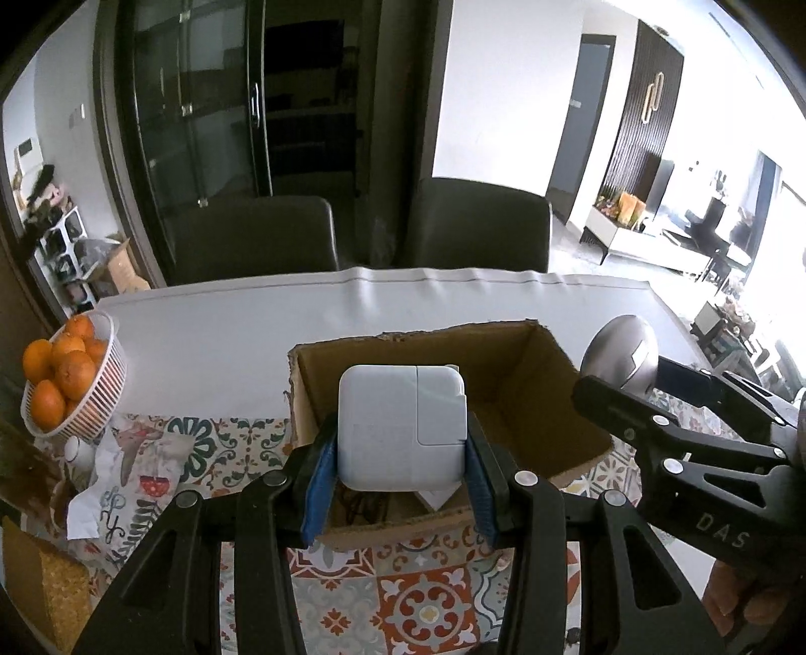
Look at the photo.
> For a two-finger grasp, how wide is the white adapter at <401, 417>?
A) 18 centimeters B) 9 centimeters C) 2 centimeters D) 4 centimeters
D) 4 centimeters
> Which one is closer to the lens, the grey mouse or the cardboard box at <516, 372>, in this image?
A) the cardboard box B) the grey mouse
B) the grey mouse
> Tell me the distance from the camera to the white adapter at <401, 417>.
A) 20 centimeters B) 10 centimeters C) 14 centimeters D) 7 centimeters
B) 10 centimeters
